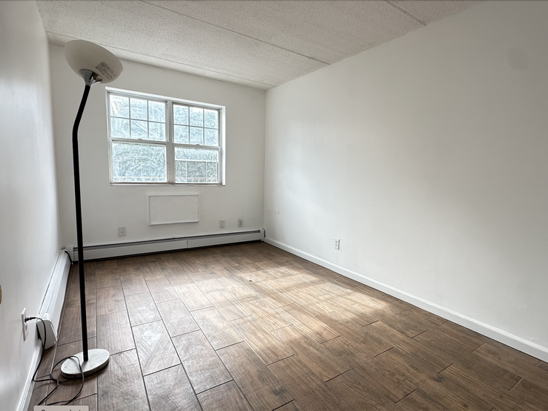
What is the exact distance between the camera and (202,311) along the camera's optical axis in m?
2.55

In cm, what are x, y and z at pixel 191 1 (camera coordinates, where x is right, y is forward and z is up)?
(-63, 241, 160)

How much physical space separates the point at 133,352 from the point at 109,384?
0.29 meters

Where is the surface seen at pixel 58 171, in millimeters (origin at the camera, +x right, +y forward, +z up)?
(-2466, 3715, 401)

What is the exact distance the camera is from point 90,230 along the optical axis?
3.96 meters

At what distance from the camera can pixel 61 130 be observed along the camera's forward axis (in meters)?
3.67

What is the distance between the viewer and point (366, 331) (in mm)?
2177

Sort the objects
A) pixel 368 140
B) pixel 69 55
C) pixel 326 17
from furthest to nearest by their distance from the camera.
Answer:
pixel 368 140 → pixel 326 17 → pixel 69 55

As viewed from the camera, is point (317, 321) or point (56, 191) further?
point (56, 191)

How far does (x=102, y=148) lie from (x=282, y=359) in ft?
11.3

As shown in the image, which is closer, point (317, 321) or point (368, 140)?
point (317, 321)

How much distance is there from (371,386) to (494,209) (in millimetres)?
1480

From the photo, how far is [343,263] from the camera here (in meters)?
3.44

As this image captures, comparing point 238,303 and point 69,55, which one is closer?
point 69,55

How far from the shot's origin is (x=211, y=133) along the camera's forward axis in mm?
4700

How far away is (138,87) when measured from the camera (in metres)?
4.03

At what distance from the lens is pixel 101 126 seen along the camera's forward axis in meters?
3.92

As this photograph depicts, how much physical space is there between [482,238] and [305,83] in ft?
9.34

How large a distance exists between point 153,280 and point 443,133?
3.10 m

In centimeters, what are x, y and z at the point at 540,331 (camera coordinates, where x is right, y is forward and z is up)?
(176, 182, -83)

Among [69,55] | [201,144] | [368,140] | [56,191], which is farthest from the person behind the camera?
[201,144]

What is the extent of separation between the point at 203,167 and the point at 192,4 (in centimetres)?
246

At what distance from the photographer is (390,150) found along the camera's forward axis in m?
2.77
